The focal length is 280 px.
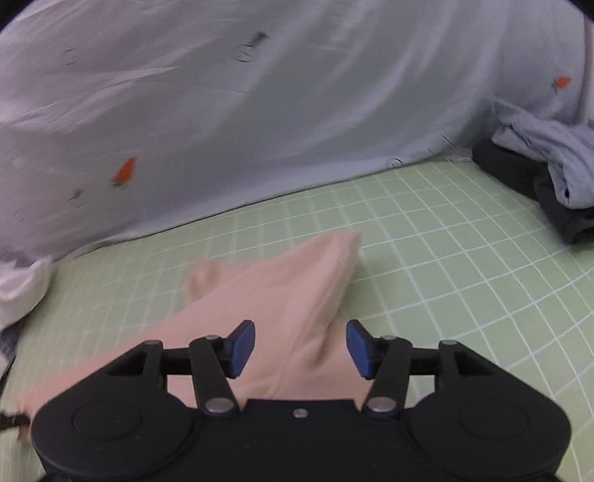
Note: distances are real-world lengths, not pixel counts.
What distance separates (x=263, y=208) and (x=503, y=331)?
0.35m

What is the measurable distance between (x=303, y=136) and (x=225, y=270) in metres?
0.23

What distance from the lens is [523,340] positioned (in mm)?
174

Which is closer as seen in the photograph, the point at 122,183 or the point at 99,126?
the point at 99,126

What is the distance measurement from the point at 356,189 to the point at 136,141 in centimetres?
35.5

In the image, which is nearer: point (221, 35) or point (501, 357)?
point (501, 357)

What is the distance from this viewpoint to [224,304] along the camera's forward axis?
265mm

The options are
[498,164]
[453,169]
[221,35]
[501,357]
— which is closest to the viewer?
[501,357]

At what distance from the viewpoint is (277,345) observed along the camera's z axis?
218 millimetres

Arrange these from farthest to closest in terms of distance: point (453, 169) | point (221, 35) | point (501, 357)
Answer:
point (453, 169) → point (221, 35) → point (501, 357)

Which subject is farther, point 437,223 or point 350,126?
point 350,126

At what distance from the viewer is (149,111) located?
32.3 centimetres

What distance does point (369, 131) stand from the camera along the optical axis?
39.8 centimetres

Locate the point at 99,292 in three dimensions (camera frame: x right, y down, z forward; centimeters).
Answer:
(-31.9, 5.6, 34.3)

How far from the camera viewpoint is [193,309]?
270 mm

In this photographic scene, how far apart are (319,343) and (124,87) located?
42.7cm

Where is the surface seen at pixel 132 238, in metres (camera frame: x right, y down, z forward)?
(-0.312, -0.034, 0.436)

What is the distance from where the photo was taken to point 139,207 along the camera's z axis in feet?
1.39

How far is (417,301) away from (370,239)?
0.10 meters

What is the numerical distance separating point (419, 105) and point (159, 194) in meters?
0.45

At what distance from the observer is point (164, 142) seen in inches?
14.26

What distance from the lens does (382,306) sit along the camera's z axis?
0.789ft

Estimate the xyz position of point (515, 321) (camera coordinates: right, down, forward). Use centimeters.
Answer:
(19.2, 5.8, 19.0)
